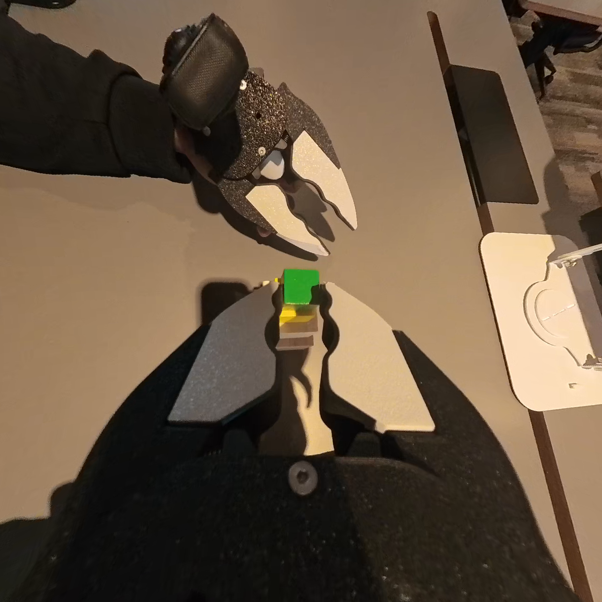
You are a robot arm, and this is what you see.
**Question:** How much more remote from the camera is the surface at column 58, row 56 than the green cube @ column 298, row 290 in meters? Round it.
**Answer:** 0.08

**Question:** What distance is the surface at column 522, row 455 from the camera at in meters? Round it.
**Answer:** 0.28

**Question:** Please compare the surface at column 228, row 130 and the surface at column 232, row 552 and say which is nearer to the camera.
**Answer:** surface at column 232, row 552

